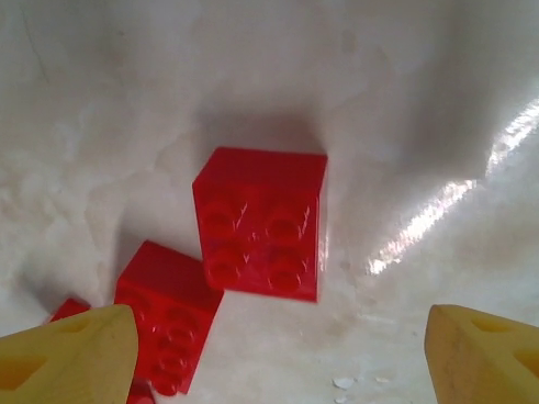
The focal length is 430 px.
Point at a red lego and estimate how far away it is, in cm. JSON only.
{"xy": [258, 202], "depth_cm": 10.4}
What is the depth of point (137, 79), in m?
0.116
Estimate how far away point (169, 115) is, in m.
0.120
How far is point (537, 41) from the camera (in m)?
0.092
